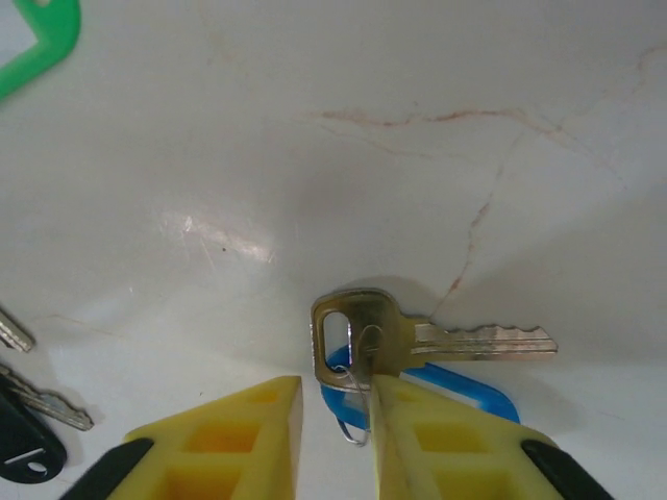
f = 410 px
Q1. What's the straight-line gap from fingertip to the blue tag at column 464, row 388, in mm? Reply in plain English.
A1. Straight-line range from the fingertips to the blue tag at column 464, row 388: 30 millimeters.

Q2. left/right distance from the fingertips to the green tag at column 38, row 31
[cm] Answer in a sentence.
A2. The arm's lateral step to align the jaws with the green tag at column 38, row 31 is 6 centimeters left.

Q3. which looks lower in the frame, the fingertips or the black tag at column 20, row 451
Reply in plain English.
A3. The black tag at column 20, row 451 is lower in the frame.

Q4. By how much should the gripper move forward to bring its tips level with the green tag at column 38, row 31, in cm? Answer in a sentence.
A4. The forward distance from the fingertips along the tool axis to the green tag at column 38, row 31 is 2 centimeters.

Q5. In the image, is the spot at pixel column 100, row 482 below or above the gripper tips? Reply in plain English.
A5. In the image, the spot at pixel column 100, row 482 is below the gripper tips.

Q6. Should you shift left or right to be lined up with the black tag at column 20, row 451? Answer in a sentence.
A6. Relative to the gripper, the black tag at column 20, row 451 is on the left.

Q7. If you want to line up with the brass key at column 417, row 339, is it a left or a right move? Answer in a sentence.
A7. For alignment with the brass key at column 417, row 339, the direction of travel is right.

